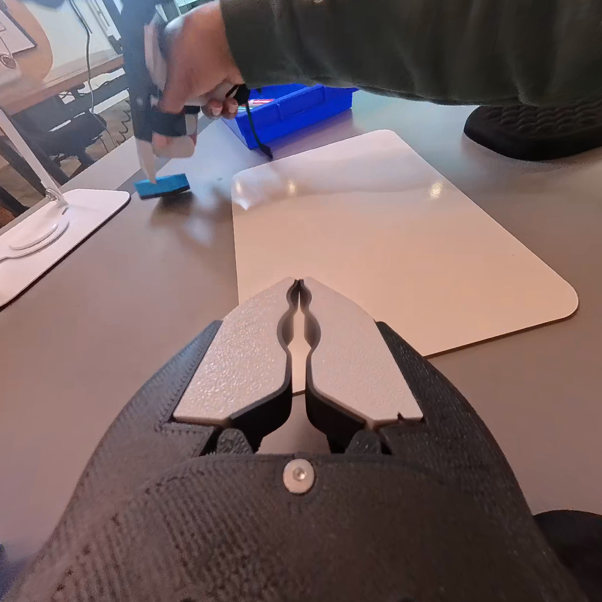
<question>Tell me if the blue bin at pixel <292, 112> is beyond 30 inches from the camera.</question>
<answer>no</answer>
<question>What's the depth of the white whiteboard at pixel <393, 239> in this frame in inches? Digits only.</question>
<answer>9.2</answer>
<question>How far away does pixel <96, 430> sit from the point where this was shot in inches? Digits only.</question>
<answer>7.1</answer>
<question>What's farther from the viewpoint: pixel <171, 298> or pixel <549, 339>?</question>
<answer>pixel <171, 298></answer>
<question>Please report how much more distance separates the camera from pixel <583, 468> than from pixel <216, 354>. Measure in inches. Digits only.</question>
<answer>1.7</answer>
